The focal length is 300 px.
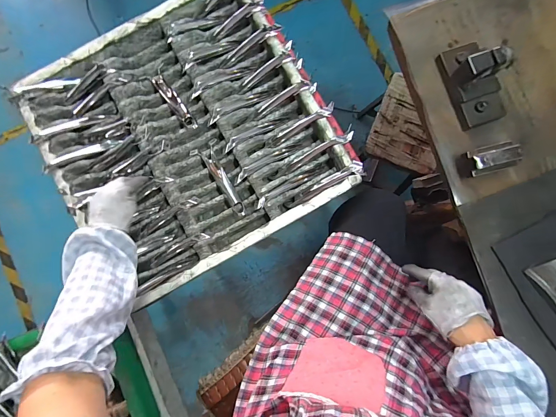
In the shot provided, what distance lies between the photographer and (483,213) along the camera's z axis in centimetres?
47.7

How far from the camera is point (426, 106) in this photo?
1.607ft

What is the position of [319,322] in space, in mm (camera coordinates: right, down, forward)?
(70, 192, 503)

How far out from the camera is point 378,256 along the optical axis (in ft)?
1.81

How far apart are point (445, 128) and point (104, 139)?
2.216 ft

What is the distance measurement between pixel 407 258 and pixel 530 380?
1.030 ft

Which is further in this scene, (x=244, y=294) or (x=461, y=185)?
(x=244, y=294)

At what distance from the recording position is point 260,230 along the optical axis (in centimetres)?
60.4

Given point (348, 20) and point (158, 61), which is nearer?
point (158, 61)

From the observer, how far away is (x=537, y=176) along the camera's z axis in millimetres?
475

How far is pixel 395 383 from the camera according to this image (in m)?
0.41

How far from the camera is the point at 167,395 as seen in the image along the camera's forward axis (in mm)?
659

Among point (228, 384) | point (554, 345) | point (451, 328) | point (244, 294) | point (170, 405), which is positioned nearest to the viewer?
point (451, 328)

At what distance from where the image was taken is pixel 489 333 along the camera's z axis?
1.265ft

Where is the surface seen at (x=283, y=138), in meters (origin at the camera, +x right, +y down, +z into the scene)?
(0.011, -0.153, 0.648)

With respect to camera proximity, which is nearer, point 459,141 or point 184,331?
point 459,141

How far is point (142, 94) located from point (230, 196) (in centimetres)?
31.1

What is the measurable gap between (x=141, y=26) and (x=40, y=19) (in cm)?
104.8

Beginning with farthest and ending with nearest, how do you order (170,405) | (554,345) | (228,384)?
(170,405)
(228,384)
(554,345)

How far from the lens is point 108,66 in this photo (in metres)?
0.64

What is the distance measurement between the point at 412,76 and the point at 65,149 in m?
0.68

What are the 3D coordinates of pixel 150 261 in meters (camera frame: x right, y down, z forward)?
(-0.270, 0.113, 0.632)

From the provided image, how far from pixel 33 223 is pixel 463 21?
4.978 ft
